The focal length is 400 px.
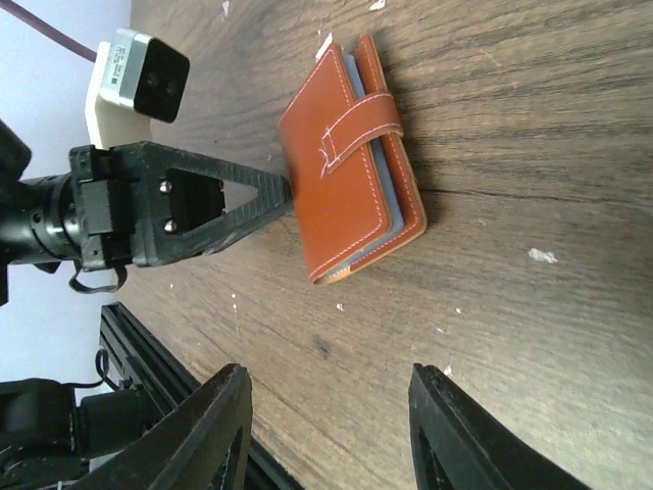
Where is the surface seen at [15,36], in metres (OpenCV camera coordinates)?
(-0.447, -0.302, 0.572)

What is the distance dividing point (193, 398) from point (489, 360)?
0.380 feet

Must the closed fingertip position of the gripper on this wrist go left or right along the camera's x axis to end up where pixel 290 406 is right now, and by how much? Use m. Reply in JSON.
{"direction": "left", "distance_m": 0.023}

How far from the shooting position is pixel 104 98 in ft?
0.71

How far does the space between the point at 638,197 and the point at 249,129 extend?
246mm

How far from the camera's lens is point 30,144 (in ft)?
1.96

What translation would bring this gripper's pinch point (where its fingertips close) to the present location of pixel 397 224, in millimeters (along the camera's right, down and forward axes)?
(28, -43, 68)

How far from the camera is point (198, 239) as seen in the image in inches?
8.34

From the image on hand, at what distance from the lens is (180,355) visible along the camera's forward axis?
15.47 inches

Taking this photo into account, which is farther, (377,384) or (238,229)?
(238,229)

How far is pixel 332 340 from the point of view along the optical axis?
218 millimetres

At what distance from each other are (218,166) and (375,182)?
9.2 centimetres

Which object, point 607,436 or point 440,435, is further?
point 607,436

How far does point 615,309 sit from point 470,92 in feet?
0.31

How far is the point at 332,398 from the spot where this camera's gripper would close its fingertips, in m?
0.13

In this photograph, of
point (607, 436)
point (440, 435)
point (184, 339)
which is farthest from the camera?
point (184, 339)

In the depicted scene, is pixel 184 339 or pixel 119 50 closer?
pixel 119 50

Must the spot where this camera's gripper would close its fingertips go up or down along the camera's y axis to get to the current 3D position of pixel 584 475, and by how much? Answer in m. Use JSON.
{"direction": "down", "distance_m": 0.038}

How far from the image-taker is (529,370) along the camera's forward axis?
0.14 meters

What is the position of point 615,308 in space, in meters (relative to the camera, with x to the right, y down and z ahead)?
(0.088, 0.019, 0.119)

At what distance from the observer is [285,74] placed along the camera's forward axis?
263mm

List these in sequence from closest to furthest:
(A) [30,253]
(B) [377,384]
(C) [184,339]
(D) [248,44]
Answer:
(B) [377,384], (A) [30,253], (D) [248,44], (C) [184,339]

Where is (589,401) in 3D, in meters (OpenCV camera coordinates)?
(0.083, 0.049, 0.123)

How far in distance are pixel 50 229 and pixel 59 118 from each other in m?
0.49

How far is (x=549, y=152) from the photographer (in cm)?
13.5

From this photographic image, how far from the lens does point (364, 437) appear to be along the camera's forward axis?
0.20m

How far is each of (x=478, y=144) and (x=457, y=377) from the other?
0.09 meters
